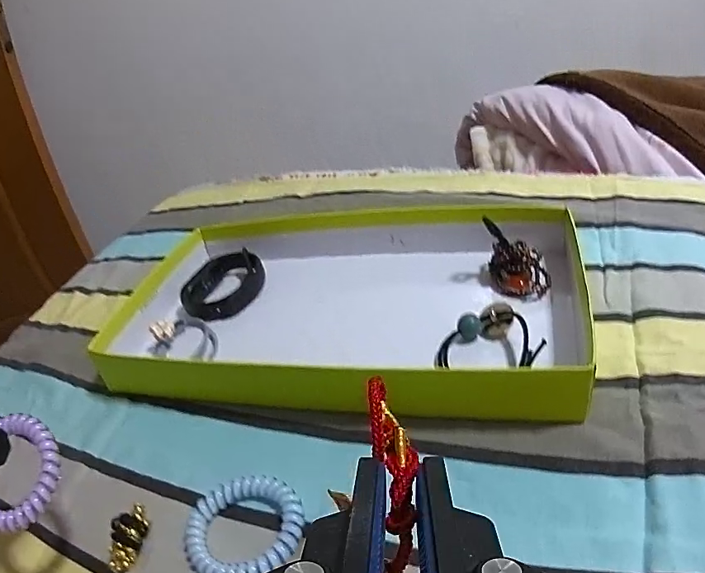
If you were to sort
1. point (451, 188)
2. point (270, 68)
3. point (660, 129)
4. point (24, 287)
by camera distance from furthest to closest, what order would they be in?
1. point (270, 68)
2. point (24, 287)
3. point (660, 129)
4. point (451, 188)

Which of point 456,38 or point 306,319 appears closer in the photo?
point 306,319

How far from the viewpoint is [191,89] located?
121.4 centimetres

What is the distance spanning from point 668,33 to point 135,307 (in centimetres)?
169.1

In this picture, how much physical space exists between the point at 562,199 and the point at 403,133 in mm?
1045

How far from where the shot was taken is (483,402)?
209 millimetres

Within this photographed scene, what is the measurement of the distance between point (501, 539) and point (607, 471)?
5.4 centimetres

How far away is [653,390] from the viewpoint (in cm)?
20.2

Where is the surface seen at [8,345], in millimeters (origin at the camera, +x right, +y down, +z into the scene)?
(-308, 42, 376)

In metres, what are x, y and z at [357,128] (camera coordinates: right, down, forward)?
(0.009, -0.430, 1.336)

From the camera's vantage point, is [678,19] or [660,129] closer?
[660,129]

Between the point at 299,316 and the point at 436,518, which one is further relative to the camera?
the point at 299,316

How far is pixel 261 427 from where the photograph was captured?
24.3 centimetres

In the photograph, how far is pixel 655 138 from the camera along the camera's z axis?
1.632ft

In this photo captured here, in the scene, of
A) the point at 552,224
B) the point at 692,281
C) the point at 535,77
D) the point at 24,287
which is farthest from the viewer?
the point at 535,77

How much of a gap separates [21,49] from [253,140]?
736 millimetres

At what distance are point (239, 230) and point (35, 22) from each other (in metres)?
1.213

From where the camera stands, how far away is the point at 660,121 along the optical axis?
0.515 meters

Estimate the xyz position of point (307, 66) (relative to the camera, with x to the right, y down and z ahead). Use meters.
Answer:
(-0.123, -0.571, 1.229)

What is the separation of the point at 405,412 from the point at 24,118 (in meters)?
1.029

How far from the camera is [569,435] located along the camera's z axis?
0.651 feet

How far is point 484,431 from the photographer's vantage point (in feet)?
0.697

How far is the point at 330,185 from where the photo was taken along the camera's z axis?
1.588 feet
